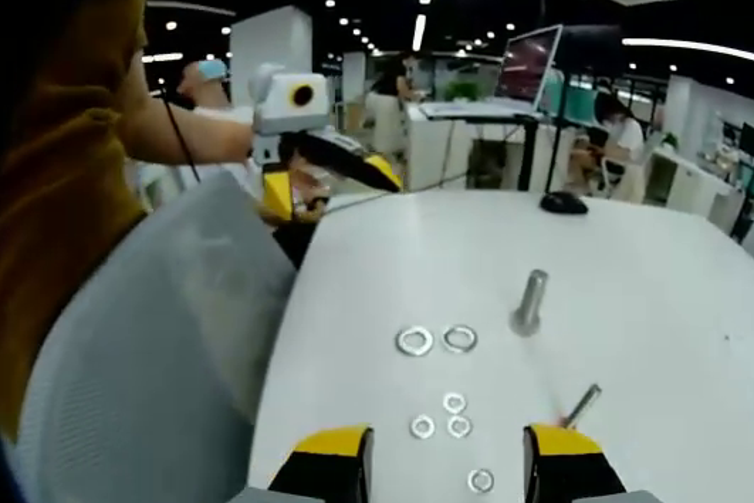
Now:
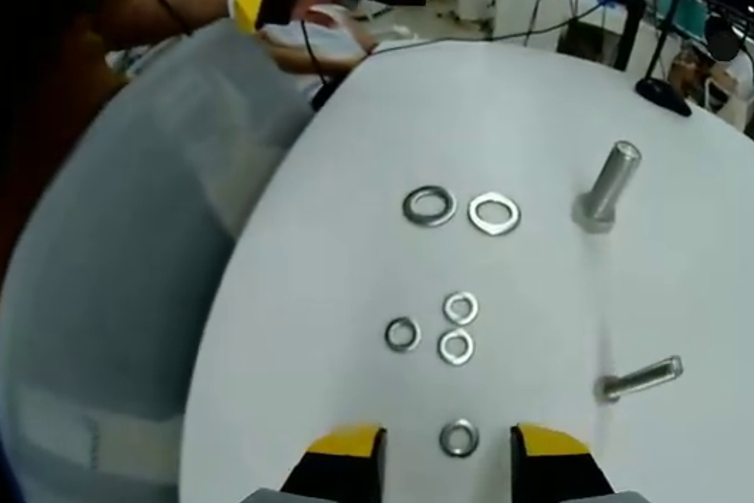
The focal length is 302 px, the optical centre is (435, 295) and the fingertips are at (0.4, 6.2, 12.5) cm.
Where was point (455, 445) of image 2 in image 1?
[475, 487]
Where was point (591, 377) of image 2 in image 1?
[553, 420]
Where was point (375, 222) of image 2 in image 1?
[376, 358]
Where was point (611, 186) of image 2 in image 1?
[532, 302]
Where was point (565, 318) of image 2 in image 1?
[523, 393]
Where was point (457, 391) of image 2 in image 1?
[468, 452]
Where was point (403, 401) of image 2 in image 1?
[434, 468]
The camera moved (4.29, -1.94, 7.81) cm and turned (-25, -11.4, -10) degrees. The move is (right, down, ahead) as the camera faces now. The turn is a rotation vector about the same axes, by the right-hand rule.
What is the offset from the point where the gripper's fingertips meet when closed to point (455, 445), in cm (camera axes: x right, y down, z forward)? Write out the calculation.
Same point in image 1: (475, 487)
Lens distortion: too large to triangulate
Depth by eye ~ 13.3 cm
Right of the camera ~ 1.0 cm
Down from the camera ~ 7.3 cm
Offset = (right, down, depth) - fingertips = (1.0, 7.3, 13.3) - (0.4, 6.2, 12.5) = (0.6, 1.1, 0.8) cm
Is that point where the fingertips would close? maybe
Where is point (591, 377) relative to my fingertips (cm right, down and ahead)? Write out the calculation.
Same point in image 1: (553, 420)
Lens distortion: too large to triangulate
Depth by eye ~ 14.4 cm
Right of the camera ~ 8.4 cm
Down from the camera ~ 4.5 cm
Offset = (right, down, depth) - fingertips = (8.4, 4.5, 14.4) - (0.4, 6.2, 12.5) = (8.0, -1.7, 1.9) cm
Is that point where the fingertips would close? no
